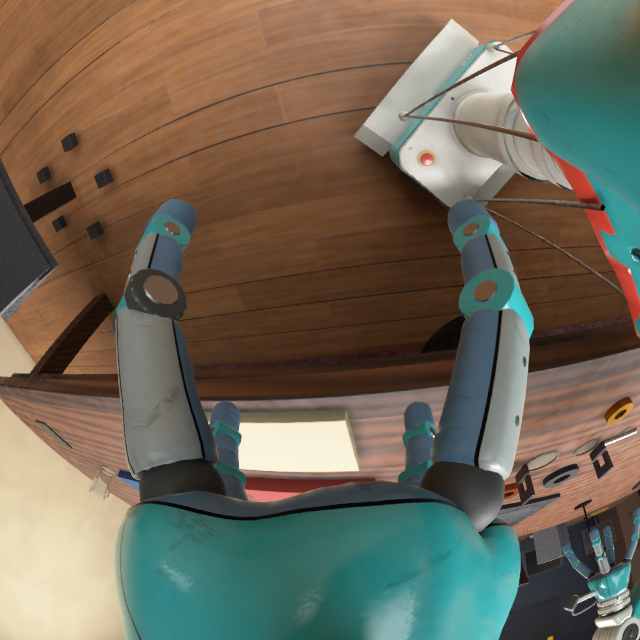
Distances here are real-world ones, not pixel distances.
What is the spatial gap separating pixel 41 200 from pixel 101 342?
1.063 metres

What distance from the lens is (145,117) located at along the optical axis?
78.7cm

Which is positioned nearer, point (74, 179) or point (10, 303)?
point (10, 303)

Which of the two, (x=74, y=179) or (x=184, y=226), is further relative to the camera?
(x=74, y=179)

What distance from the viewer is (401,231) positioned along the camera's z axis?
101.8 centimetres

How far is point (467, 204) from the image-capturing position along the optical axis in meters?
0.088

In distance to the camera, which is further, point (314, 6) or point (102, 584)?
point (102, 584)

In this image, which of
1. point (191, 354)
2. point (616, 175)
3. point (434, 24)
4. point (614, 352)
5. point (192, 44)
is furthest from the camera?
point (191, 354)

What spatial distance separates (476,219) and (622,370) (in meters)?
0.553

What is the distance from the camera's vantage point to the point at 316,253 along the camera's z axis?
3.622 ft

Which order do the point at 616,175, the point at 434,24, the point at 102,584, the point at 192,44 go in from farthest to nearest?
1. the point at 102,584
2. the point at 192,44
3. the point at 434,24
4. the point at 616,175

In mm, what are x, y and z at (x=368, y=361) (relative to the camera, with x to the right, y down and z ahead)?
(84, 72, 517)

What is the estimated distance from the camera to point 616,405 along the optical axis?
0.391m

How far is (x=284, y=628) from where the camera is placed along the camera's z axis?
0.019 meters

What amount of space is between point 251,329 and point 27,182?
1459mm

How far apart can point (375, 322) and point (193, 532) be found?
4.194 feet

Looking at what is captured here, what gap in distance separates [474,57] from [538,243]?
77.5 centimetres

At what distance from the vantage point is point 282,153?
880 mm

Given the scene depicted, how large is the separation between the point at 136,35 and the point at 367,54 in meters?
0.812

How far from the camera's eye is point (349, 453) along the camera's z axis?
461mm

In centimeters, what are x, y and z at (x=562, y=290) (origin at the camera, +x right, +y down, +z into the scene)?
(111.3, -13.5, 107.3)

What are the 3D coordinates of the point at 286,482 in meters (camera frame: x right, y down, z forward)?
(-0.075, 0.365, 0.610)

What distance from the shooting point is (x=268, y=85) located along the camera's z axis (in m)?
0.735
